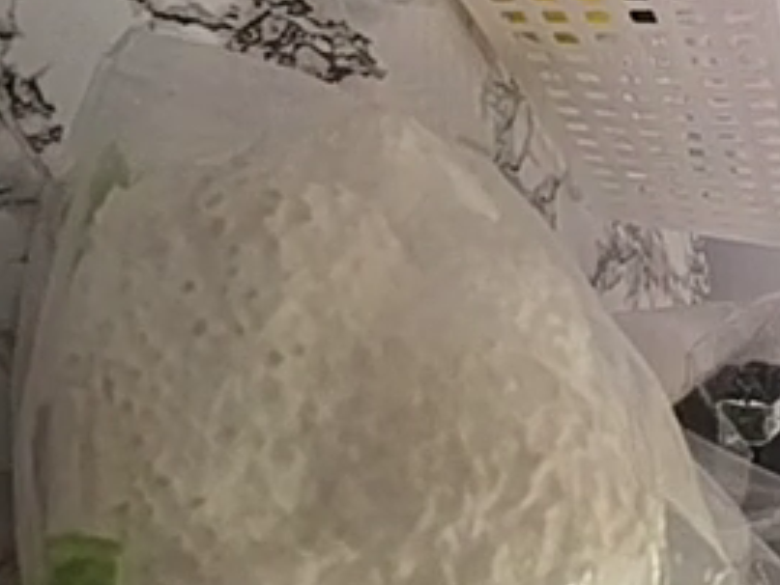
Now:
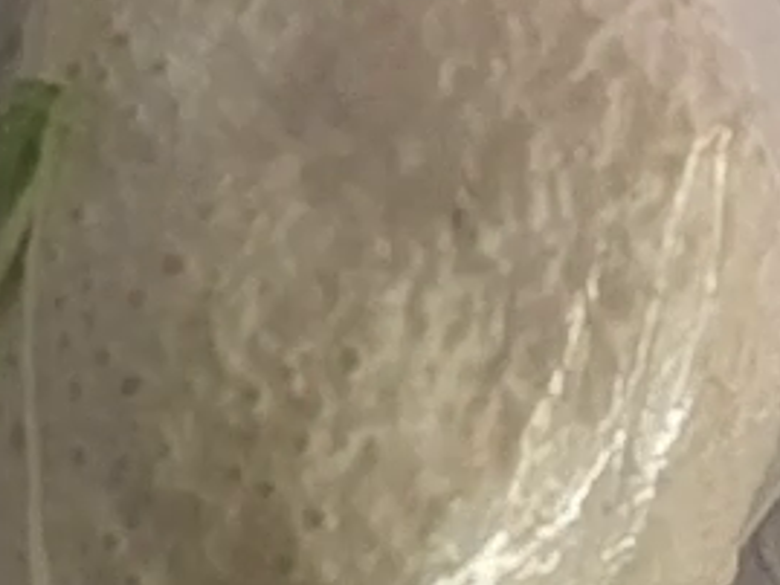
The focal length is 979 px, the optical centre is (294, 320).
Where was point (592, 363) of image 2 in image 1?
moved
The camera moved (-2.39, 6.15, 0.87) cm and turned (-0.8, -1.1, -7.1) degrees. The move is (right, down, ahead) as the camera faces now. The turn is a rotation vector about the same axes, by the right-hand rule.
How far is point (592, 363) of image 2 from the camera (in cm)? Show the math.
In image 1: it moved, so can't triangulate
Estimated depth ≈ 6.8 cm
